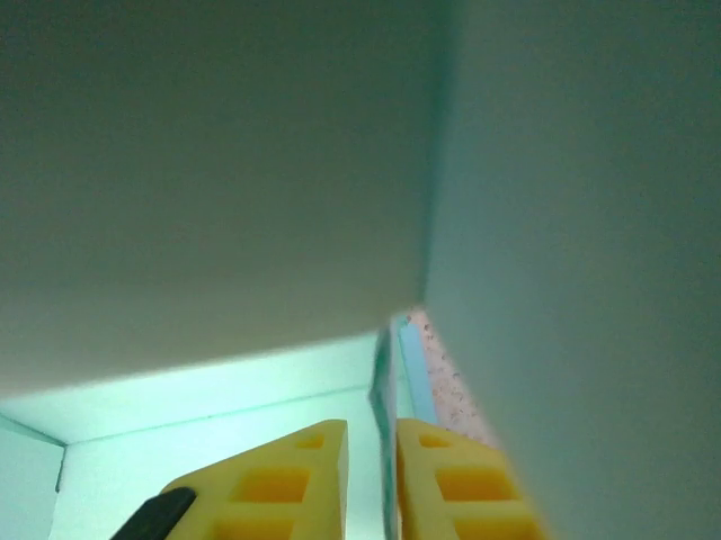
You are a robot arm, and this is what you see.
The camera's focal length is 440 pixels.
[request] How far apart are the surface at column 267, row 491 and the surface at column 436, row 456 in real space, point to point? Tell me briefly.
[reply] About 0.028 metres apart.
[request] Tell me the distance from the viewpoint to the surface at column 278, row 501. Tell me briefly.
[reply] About 0.070 metres from the camera.
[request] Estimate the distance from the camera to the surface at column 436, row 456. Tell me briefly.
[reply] Maybe 0.072 metres.
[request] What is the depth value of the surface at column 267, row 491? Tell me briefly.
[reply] 0.071 metres from the camera.
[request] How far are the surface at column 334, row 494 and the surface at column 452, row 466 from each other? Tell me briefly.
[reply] Somewhere around 0.019 metres.
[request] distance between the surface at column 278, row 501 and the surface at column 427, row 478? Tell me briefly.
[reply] Approximately 0.025 metres.
